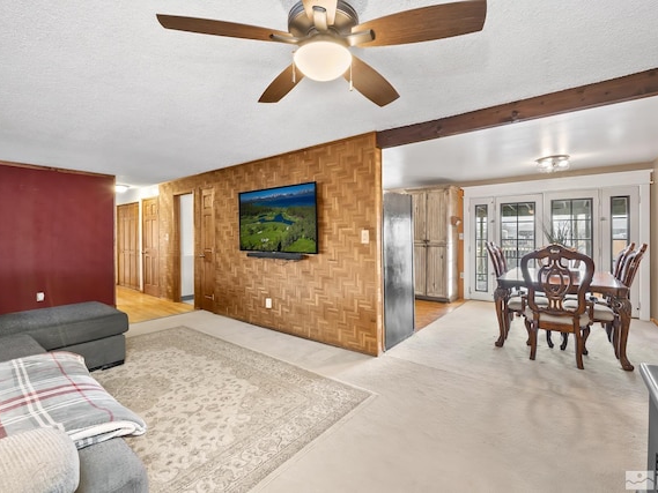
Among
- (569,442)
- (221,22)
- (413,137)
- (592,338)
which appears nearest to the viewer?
(221,22)

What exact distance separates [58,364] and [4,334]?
134 centimetres

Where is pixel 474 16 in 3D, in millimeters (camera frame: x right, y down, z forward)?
(540, -851, 1184)

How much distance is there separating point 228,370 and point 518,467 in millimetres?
2295

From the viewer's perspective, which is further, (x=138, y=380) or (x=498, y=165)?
(x=498, y=165)

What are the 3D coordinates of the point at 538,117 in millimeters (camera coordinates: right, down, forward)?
(1646, -1017, 2505)

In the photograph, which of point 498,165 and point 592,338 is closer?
point 592,338

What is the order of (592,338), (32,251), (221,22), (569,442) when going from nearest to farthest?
(221,22) < (569,442) < (592,338) < (32,251)

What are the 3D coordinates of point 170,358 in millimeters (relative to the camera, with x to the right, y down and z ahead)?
(-1573, 1117, 3257)

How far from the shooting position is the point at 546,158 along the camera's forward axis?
417 centimetres

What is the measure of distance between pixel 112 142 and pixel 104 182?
2.13 metres

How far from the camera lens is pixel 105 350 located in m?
3.01

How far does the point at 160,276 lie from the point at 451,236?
575 cm

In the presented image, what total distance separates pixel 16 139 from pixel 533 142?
558 centimetres

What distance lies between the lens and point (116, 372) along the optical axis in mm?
2939

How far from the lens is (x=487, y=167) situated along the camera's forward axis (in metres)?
4.95

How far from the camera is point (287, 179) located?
407 cm

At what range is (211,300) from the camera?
5311 mm

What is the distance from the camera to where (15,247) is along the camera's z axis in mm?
4445

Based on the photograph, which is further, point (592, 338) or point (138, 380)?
point (592, 338)

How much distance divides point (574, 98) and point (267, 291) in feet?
12.2

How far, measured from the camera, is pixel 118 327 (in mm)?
3121

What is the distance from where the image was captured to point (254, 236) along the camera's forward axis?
4.42 metres
